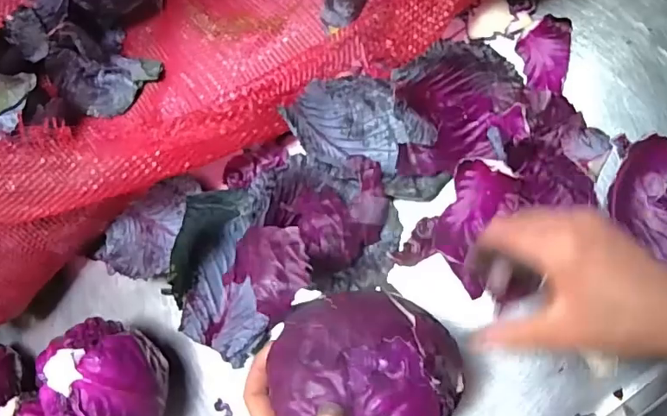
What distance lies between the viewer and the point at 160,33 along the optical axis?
0.519 m

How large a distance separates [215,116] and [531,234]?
10.45 inches

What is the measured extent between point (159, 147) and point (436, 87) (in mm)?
227

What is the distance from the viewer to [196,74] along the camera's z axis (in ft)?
1.621

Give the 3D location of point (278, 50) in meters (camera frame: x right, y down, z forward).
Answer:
(-0.052, -0.148, 0.486)

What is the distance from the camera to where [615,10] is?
40.9 cm

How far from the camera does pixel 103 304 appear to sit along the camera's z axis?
496 mm

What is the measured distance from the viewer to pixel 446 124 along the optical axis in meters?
0.419

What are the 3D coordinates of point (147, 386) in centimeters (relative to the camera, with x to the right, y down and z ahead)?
(-15.4, 14.5, 40.4)

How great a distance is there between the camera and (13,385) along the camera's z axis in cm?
46.7

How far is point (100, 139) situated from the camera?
0.405 m

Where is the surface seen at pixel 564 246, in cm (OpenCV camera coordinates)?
(11.6, 1.8, 24.9)

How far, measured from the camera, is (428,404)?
0.884ft

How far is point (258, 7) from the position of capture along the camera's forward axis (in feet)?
1.622

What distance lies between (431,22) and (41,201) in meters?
0.347
